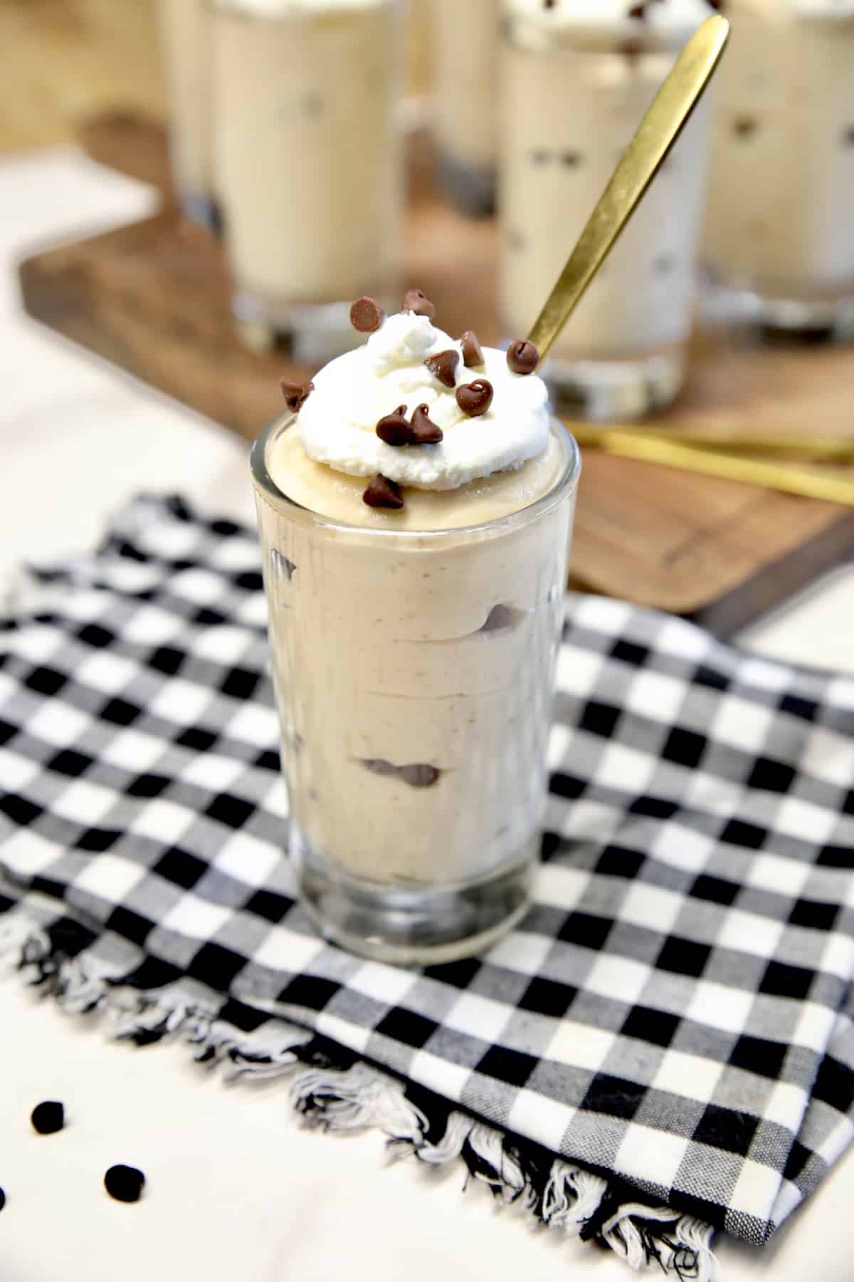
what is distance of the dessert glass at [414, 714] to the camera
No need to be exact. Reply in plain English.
The dessert glass at [414, 714] sits 41 cm from the camera.
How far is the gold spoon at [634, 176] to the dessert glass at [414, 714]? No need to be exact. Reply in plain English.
A string stretched from the gold spoon at [634, 176] to the dessert glass at [414, 714] would measure 11 cm.
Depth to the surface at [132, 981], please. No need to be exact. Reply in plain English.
Along the camera's viewing axis, the surface at [132, 981] is 43 cm out.
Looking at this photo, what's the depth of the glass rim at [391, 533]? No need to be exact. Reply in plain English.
From where the picture was taken, the glass rim at [391, 533] is about 38 cm away.
